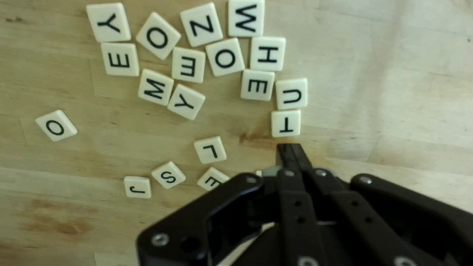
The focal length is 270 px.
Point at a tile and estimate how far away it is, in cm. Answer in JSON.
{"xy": [199, 17], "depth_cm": 14.4}
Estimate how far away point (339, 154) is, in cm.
19.5
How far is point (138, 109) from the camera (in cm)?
17.6
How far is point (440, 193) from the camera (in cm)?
21.4
